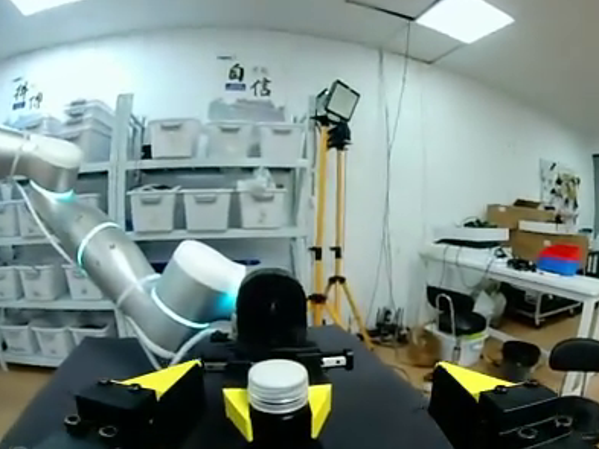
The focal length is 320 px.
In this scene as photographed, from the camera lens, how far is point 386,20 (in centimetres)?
207.4

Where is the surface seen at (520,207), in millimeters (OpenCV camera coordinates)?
(2129, -218, 2589)

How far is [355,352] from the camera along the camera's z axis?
0.650 metres

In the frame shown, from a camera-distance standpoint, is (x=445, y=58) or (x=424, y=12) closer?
(x=424, y=12)

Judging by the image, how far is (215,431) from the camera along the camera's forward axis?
37.6 cm

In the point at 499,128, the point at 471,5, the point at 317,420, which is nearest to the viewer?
the point at 317,420

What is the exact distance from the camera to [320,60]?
2.411 metres

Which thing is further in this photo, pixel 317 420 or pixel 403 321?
pixel 403 321

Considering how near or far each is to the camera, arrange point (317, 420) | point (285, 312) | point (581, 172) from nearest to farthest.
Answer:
point (317, 420), point (285, 312), point (581, 172)

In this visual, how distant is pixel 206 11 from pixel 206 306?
2.368 meters

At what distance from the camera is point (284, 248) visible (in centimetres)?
231.4

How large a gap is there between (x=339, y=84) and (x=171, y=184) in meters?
1.277

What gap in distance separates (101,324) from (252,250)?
116.9 centimetres

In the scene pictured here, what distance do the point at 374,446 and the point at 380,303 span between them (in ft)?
7.754

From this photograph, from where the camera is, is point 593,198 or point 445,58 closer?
point 445,58

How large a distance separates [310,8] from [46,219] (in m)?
2.271

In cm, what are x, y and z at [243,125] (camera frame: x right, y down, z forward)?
(-33.8, -59.3, 183.6)

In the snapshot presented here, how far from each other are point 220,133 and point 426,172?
178.4 cm

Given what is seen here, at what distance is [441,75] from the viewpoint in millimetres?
2697

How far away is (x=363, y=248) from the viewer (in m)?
2.528

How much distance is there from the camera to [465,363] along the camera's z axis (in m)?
1.829

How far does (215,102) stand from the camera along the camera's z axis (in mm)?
2233

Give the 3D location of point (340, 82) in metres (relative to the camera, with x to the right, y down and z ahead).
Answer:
(0.217, -0.799, 1.671)
